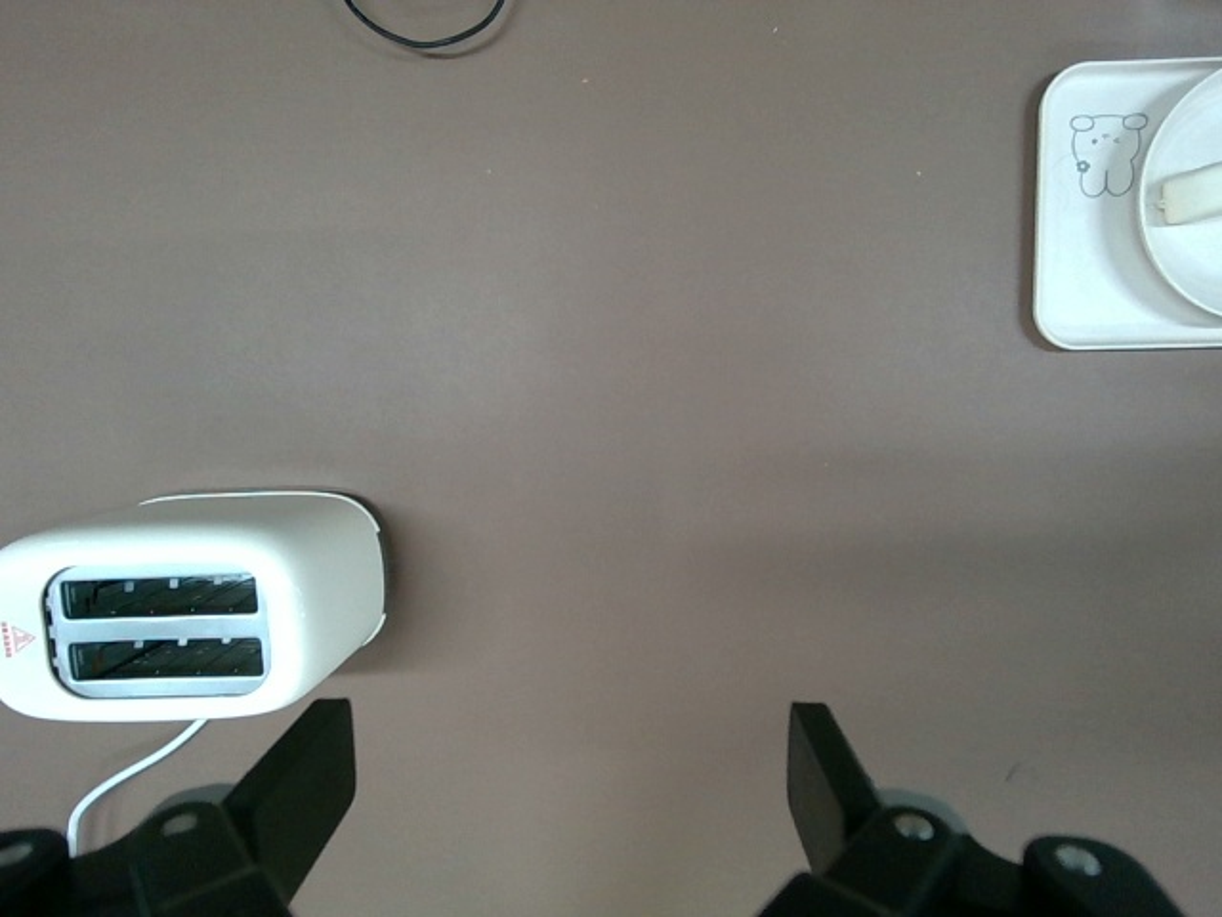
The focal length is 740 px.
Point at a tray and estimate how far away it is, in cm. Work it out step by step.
Location: (1089, 249)
Opposite edges: (1127, 62), (1127, 348)
Size in the image = 348 - 62 = 286 px
Physical size ~ 22.2 cm
Distance = focal length * physical size / size in the image = 740 * 22.2 / 286 = 57.4 cm
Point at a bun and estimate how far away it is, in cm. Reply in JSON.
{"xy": [1184, 186], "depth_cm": 57.9}
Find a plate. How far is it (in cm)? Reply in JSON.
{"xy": [1186, 241], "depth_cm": 58.7}
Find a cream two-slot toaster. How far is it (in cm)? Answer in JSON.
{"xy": [191, 602], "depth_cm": 52.1}
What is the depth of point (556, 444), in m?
0.617
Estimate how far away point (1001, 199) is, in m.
0.591
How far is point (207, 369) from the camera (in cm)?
61.6
